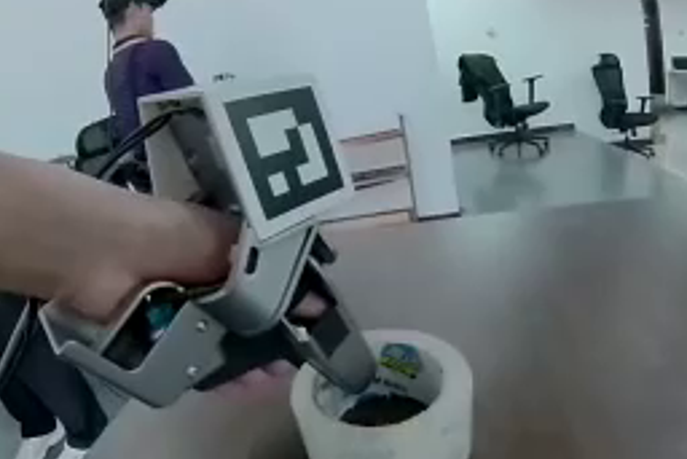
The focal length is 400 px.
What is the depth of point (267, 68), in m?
2.289
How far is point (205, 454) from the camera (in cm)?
30.1
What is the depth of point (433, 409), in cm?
20.6
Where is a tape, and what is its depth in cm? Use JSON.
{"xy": [425, 446], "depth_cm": 20.6}
